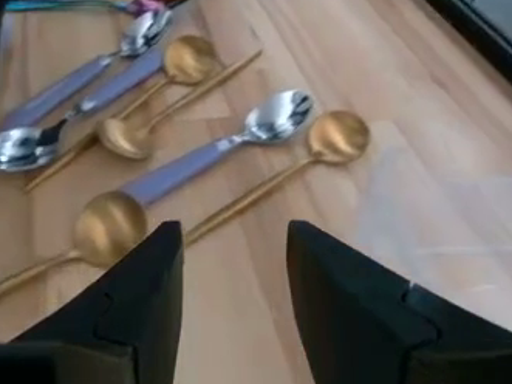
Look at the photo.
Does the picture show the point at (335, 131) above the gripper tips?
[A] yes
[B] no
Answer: A
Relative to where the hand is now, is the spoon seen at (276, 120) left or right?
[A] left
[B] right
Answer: B
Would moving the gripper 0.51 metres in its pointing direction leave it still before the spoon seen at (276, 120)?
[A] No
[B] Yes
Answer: A
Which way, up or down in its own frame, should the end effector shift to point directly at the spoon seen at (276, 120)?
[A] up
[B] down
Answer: B
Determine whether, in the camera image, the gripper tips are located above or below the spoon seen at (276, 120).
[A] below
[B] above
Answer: A
